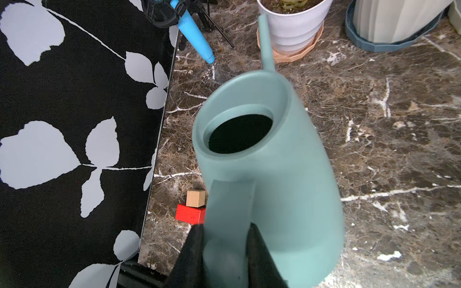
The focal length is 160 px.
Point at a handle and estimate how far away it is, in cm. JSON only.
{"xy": [220, 259], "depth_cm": 6.8}
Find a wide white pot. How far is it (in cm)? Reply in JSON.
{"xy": [293, 29], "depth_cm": 27.2}
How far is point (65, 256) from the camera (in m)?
0.294
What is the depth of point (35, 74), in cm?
25.3
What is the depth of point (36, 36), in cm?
25.2
